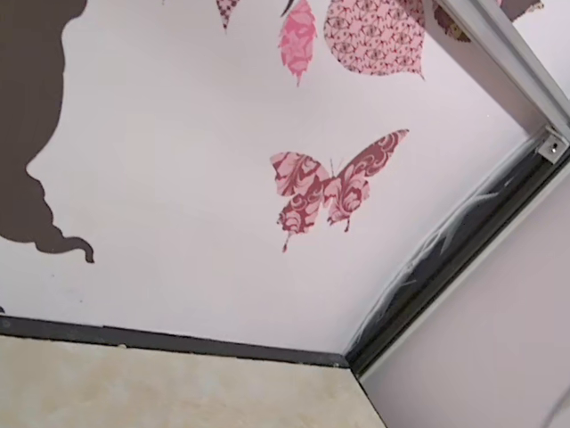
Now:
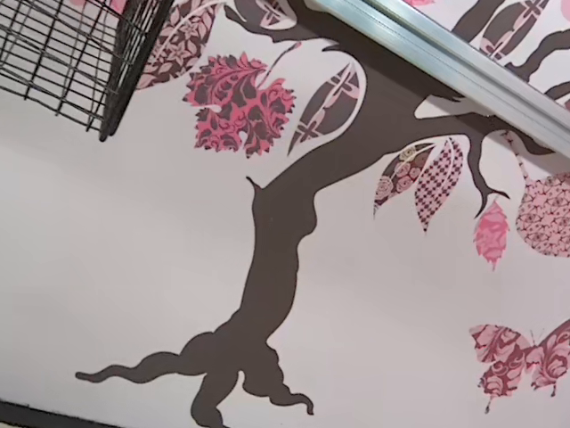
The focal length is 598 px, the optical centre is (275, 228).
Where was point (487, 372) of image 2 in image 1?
[286, 206]
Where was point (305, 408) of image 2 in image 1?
[82, 255]
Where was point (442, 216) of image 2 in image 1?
[244, 9]
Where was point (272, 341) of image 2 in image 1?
[34, 169]
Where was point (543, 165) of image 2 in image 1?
out of view
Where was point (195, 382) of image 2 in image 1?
out of view
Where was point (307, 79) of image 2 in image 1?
out of view
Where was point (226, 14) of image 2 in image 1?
out of view
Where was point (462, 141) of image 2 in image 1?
out of view
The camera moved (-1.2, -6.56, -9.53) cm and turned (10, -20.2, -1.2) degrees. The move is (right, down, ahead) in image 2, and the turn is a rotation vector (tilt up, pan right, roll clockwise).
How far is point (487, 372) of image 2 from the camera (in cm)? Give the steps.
Match in image 1: (286, 206)
Lens distortion: small, but non-square pixels can throw off triangulation
Depth: about 69.9 cm
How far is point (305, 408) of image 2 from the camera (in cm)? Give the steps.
Match in image 1: (82, 255)
Lens distortion: small, but non-square pixels can throw off triangulation
Depth: about 64.9 cm
